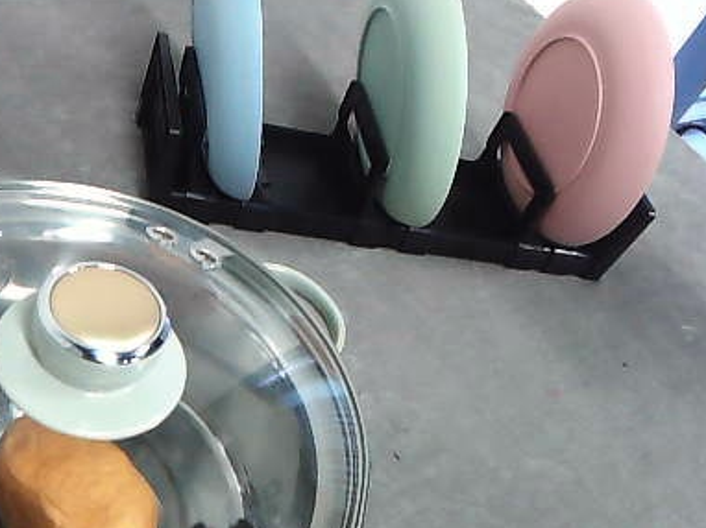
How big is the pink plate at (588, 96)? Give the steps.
True size ≈ 17.0 cm
Edge pixels: (566, 3), (627, 212)
Size in the image = √((627 − 566)² + (212 − 3)²) = 218 px
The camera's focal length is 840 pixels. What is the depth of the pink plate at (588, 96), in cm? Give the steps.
Depth = focal length × true size ÷ size in the image = 840 × 17.0 ÷ 218 = 65.5 cm
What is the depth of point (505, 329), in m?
0.663
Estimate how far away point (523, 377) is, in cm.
63.3
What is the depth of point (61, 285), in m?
0.291
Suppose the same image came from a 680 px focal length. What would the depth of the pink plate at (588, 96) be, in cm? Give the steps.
Depth = focal length × true size ÷ size in the image = 680 × 17.0 ÷ 218 = 53.0 cm
